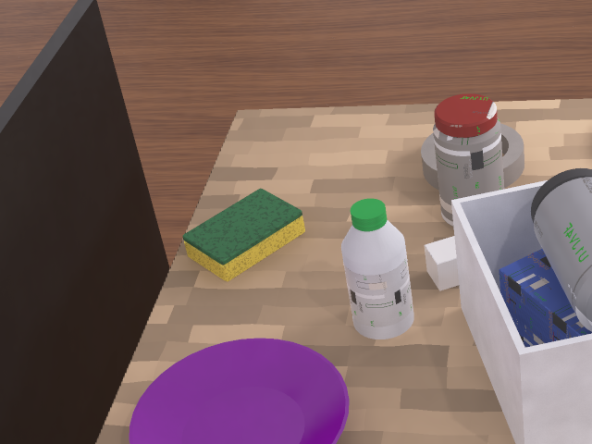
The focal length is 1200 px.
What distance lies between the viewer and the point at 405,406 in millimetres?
990

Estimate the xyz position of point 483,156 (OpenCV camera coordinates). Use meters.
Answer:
(0.175, -0.061, 1.112)

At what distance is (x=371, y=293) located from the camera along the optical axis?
103.1 cm

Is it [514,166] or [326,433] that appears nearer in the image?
[326,433]

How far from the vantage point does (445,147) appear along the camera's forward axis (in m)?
1.115

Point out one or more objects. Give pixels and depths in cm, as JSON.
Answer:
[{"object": "block", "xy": [442, 263], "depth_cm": 108.4}, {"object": "bottle", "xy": [376, 273], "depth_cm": 101.7}, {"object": "sponge", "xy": [243, 234], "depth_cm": 117.4}]

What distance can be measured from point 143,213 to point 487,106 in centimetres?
56.5

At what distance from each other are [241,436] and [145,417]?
83mm

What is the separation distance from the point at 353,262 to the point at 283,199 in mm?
258

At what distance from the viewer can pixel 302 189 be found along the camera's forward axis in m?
1.271

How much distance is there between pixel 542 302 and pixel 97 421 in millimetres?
622

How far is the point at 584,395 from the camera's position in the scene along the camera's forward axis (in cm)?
87.9

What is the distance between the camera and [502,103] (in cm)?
135.0

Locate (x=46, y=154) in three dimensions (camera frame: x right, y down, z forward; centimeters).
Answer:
(-26.1, -7.1, 125.5)

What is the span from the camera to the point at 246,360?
104.3cm

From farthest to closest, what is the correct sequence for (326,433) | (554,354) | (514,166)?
1. (514,166)
2. (326,433)
3. (554,354)

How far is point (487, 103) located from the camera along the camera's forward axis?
3.667 ft

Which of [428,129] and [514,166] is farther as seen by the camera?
[428,129]
